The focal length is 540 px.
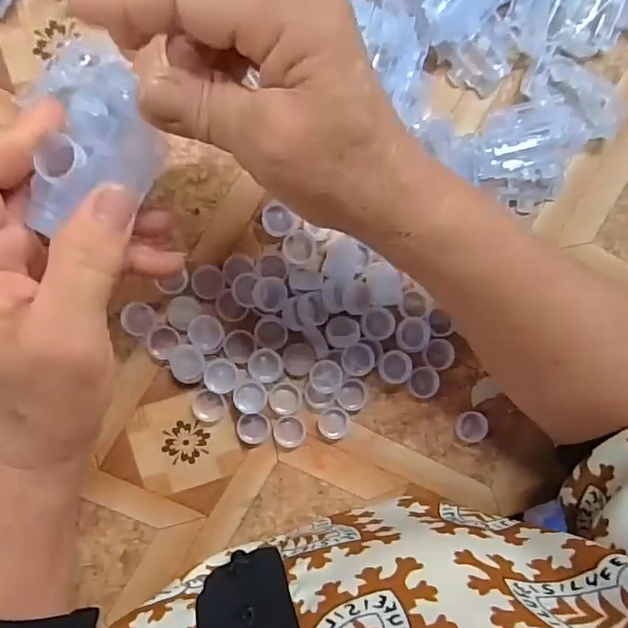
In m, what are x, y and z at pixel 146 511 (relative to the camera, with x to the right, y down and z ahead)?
(-0.105, 0.125, 0.324)

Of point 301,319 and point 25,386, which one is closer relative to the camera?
point 25,386

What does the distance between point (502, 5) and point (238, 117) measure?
0.809 ft

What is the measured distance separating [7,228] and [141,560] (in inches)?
8.27

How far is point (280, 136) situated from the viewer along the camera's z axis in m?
0.209

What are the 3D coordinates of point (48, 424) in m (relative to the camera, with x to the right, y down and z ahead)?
(-0.108, 0.046, 0.219)

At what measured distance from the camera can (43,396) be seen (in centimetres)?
21.2

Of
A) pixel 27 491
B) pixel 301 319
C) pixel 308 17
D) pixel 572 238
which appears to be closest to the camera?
pixel 308 17

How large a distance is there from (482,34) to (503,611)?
1.098ft

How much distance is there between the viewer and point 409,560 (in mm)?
229

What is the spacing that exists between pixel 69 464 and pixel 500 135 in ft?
1.010

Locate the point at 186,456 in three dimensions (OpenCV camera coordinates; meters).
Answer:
(-0.080, 0.091, 0.330)

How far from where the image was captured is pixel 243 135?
0.707ft

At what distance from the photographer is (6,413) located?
0.215m

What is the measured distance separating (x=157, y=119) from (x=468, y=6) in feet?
0.726

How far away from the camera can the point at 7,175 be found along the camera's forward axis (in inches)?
8.35

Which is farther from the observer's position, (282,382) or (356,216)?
(282,382)

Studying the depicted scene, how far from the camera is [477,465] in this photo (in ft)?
1.162

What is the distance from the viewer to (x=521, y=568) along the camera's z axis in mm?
231

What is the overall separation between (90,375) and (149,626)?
0.394 ft

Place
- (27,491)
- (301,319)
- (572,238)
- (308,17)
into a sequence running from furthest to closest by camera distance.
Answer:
1. (572,238)
2. (301,319)
3. (27,491)
4. (308,17)

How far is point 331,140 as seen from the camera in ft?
0.701
